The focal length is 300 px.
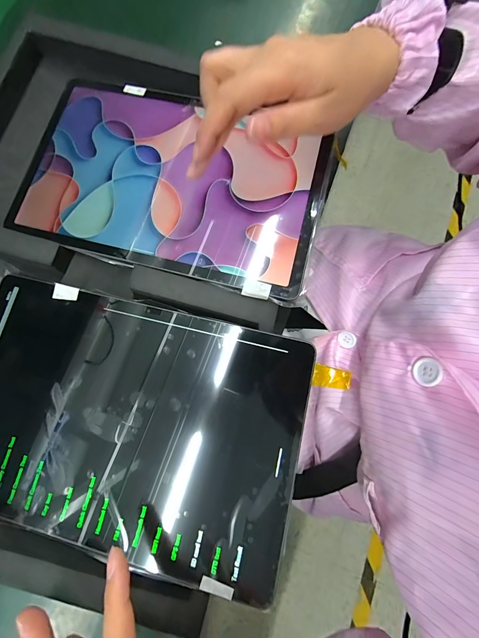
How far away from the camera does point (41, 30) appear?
0.246 meters

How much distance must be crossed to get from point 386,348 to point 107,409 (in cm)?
22.2

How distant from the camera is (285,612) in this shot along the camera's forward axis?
0.869 m

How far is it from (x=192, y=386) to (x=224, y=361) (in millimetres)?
29

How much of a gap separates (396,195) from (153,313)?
1287 millimetres

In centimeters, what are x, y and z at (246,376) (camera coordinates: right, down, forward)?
(0.3, 4.1, 21.9)

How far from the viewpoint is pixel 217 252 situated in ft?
0.776

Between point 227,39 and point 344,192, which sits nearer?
point 227,39

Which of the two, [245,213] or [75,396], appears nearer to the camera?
[75,396]

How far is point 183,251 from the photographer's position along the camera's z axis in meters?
0.236

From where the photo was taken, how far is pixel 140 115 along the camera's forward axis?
25.7 cm

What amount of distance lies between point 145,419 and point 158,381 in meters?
0.028

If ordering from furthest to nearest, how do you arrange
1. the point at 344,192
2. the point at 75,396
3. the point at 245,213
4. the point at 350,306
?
1. the point at 344,192
2. the point at 350,306
3. the point at 245,213
4. the point at 75,396

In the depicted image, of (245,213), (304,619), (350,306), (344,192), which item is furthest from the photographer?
(344,192)

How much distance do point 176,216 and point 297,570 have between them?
106.3 centimetres

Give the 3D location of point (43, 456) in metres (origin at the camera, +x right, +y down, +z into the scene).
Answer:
(-0.141, 0.098, 0.205)

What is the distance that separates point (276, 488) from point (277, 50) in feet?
0.905

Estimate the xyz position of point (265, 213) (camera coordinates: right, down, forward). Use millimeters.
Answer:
(19, -86, 244)

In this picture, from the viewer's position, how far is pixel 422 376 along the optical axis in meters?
0.227

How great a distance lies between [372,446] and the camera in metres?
0.236

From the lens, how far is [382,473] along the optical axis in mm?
223

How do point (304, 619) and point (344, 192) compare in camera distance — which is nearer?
point (304, 619)

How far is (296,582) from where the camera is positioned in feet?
2.946
